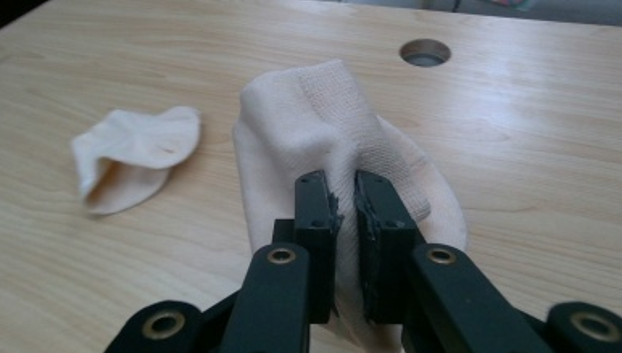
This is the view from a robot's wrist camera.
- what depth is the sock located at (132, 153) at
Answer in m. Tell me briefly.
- Looking through the camera, the sock located at (132, 153) is about 0.263m away.
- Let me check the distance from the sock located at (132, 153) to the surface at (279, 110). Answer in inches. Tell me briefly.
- The estimated distance from the surface at (279, 110) to the sock located at (132, 153) is 6.6in.
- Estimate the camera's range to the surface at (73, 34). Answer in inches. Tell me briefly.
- The depth of the surface at (73, 34) is 17.7in.
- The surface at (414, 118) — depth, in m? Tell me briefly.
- The surface at (414, 118) sits 0.290m from the camera.
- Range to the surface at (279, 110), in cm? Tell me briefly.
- The camera sees the surface at (279, 110) at a depth of 14.9cm.
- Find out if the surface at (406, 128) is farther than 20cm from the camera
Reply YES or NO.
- YES
